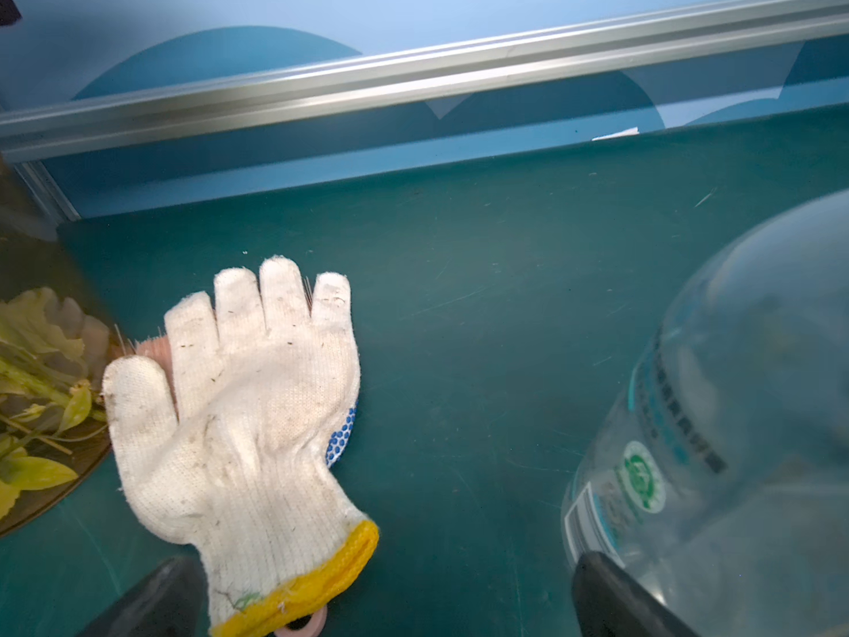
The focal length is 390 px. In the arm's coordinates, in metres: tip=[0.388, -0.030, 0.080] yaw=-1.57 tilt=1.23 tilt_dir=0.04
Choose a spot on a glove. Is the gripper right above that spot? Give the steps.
Glove: pixel (250, 421)
Spot straight below the gripper: (407, 622)
Offset right in the image ~ -0.069 m
Offset up in the image ~ 0.069 m
Image right, in the arm's axes = (cos(yaw), sin(yaw)) = (cos(-1.57), sin(-1.57)) = (0.001, -1.000)
Image up, in the arm's axes = (-sin(yaw), cos(yaw)) = (1.000, 0.001)
Move = offset right * image right + offset up * image up = -0.069 * (0.001, -1.000) + 0.069 * (1.000, 0.001) = (0.069, 0.069) m
Target = tip + move = (0.388, -0.030) + (0.069, 0.069) = (0.457, 0.039) m
Length of the move = sqrt(0.069**2 + 0.069**2) = 0.098 m
Lined up (within 0.02 m)? 0.098 >= 0.02, so no
